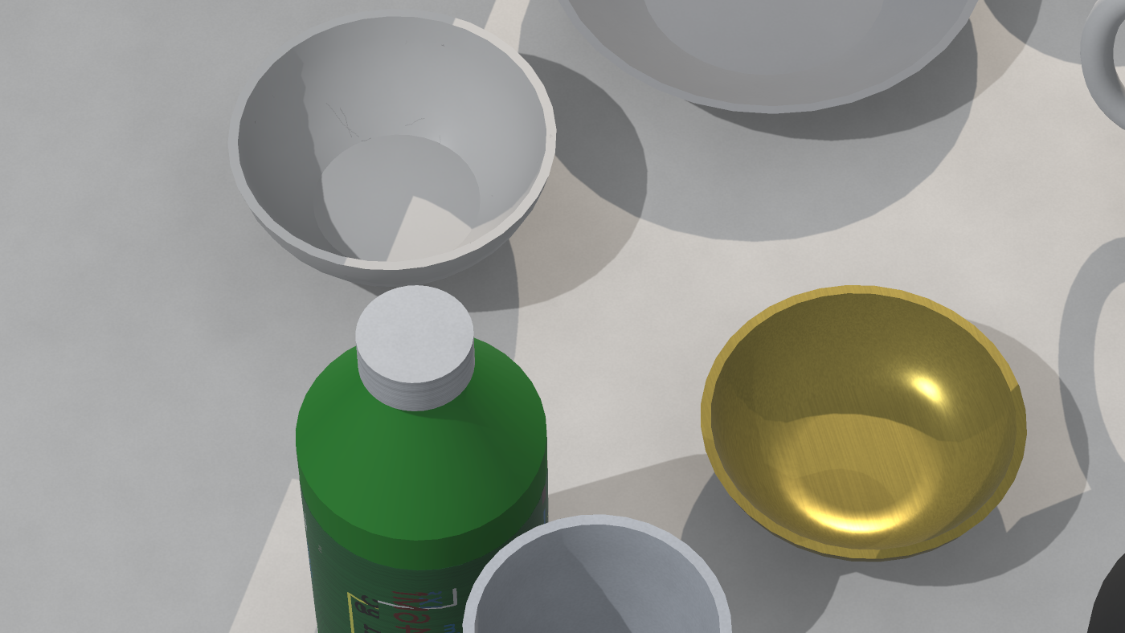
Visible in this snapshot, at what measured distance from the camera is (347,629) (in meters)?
0.989

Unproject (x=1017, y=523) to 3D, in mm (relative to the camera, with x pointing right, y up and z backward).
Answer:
(134, -61, -1061)

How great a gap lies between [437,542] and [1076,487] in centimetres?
22.6

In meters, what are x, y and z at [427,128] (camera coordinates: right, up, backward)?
(-0.043, 0.059, -1.137)

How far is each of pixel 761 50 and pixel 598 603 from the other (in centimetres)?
26.3

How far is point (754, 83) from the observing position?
1144 mm

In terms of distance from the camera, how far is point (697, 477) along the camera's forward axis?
1070 millimetres

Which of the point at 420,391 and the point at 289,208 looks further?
the point at 289,208

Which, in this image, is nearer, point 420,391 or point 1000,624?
point 420,391

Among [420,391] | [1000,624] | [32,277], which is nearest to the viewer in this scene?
[420,391]

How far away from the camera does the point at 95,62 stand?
3.806 ft

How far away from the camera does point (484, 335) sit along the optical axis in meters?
1.099

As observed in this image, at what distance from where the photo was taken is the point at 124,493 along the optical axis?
3.503 ft

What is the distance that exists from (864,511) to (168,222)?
237 mm

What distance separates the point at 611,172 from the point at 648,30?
0.054m

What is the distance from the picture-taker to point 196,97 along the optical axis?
115.2cm

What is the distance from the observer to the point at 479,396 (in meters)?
0.931
